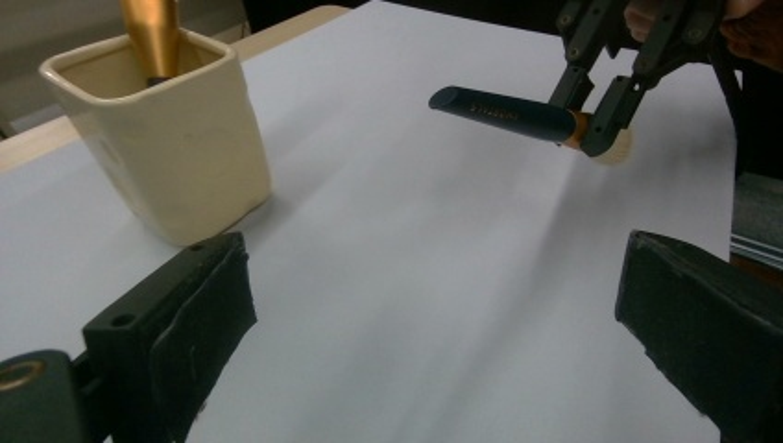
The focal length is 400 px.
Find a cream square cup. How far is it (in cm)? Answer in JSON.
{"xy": [170, 133], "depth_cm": 20.7}
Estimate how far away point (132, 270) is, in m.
0.252
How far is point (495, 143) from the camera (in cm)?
35.2
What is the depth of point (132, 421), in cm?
6.1
